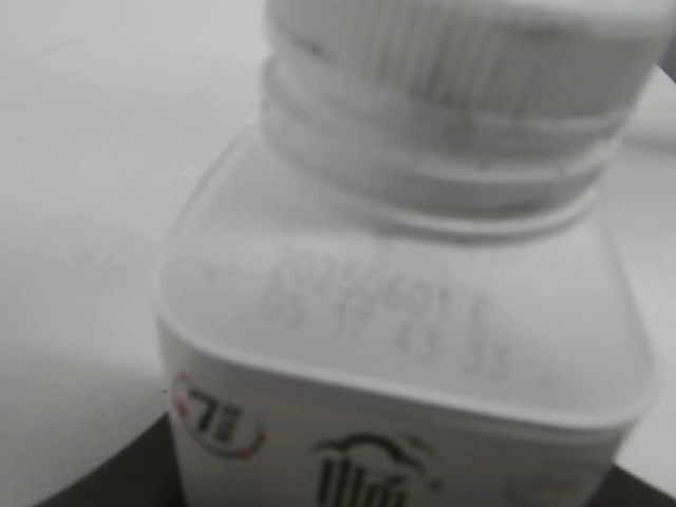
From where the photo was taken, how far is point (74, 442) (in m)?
0.14

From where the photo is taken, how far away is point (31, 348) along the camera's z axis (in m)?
0.16

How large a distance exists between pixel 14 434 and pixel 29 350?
2.7cm

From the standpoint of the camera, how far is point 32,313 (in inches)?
6.45

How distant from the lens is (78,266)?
18.0cm

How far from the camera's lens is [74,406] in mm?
146

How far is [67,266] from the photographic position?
179mm

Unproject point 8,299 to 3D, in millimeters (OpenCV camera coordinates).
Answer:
(-105, 19, 165)

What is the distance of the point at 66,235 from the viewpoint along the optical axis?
188mm

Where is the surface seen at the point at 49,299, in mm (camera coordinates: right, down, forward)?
(-94, 20, 169)

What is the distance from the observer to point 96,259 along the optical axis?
18.4cm
